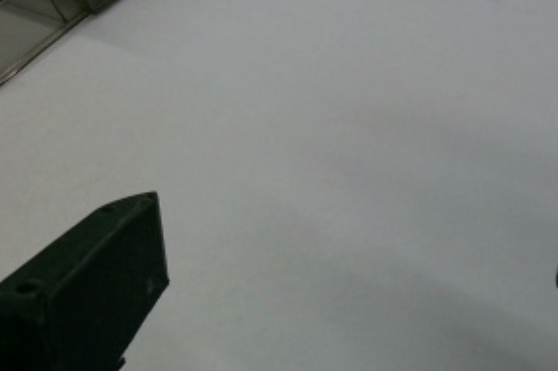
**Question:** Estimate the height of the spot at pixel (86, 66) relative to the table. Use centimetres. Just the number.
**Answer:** 0.0

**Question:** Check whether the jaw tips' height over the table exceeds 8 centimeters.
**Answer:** nope

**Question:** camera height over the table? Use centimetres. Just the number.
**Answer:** 13.1

